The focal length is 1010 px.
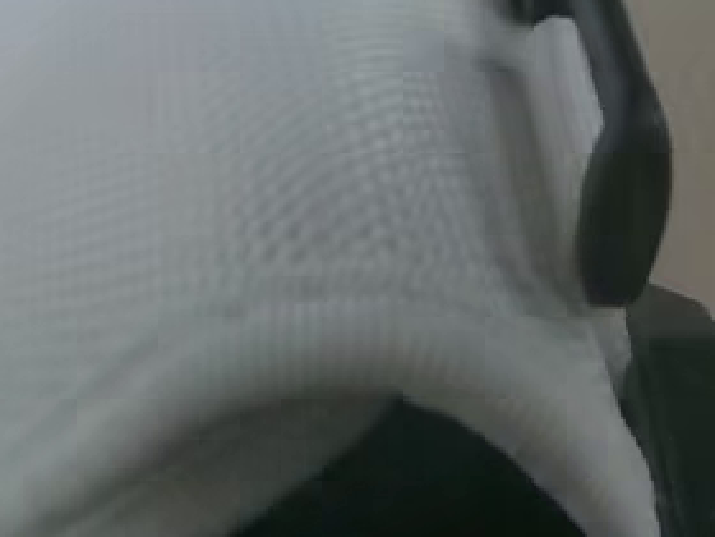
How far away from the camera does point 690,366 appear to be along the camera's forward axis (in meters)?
0.067

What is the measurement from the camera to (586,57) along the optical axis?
0.066 meters

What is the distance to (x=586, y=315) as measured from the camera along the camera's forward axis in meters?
0.062

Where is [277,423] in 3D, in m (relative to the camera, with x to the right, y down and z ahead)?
(-0.005, 0.009, 0.061)

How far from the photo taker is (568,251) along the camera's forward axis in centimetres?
6.2

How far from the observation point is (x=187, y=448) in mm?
62

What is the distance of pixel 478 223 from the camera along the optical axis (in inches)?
2.43

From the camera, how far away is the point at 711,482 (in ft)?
0.196

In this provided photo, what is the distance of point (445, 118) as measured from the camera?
0.065 m

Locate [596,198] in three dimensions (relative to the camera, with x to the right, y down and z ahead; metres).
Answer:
(0.015, -0.004, 0.060)

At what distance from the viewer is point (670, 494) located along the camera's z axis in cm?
5.9
